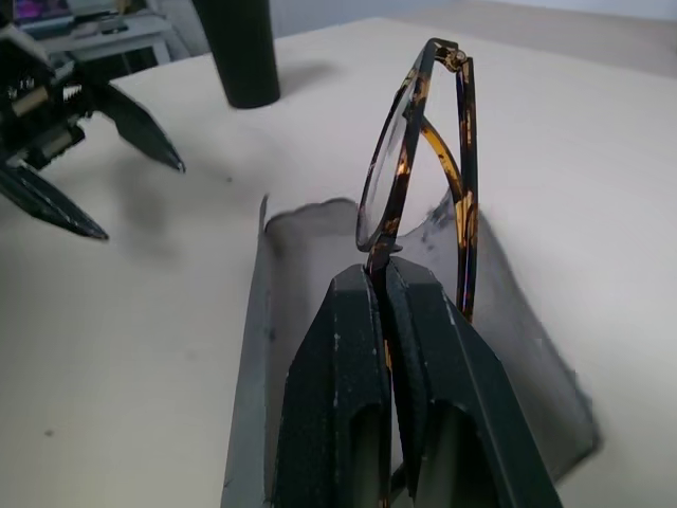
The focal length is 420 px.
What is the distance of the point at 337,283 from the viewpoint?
80 millimetres

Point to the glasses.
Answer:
(400,182)

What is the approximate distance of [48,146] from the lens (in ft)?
0.78

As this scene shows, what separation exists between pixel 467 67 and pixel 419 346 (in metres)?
0.07

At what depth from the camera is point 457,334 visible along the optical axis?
6.6 centimetres

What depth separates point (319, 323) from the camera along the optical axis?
0.07 meters

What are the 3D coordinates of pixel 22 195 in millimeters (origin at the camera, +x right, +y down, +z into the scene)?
(-154, -28, 203)

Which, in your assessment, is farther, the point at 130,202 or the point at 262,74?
the point at 262,74

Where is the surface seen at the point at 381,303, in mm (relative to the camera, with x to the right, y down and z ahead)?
(10, 11, 86)

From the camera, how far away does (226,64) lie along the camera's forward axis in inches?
16.00

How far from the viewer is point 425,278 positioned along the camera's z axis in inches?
3.07

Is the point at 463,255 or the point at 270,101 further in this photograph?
the point at 270,101

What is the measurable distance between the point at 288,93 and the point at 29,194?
12.62 inches

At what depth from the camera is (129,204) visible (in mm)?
306

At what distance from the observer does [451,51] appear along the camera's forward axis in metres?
0.10

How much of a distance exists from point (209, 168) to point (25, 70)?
0.14m

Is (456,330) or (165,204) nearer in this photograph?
(456,330)
